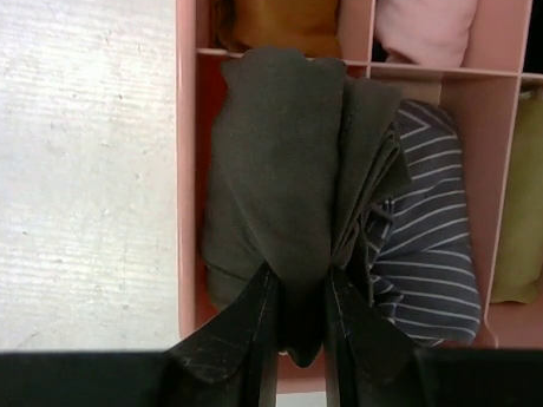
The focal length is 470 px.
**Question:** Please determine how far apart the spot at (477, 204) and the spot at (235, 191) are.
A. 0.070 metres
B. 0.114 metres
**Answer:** B. 0.114 metres

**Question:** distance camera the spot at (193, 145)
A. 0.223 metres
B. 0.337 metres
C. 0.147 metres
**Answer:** C. 0.147 metres

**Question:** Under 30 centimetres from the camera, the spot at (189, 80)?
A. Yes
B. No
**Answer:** A. Yes

